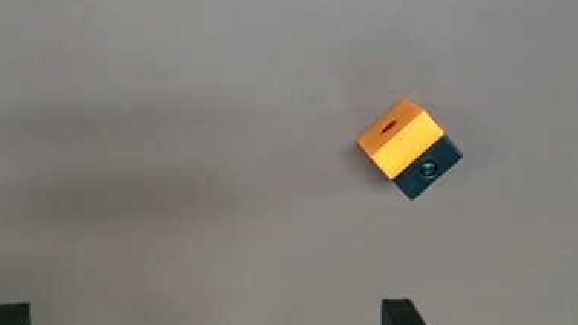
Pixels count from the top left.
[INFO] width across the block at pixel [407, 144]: 9.0 centimeters
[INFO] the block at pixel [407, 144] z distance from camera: 59.2 centimeters
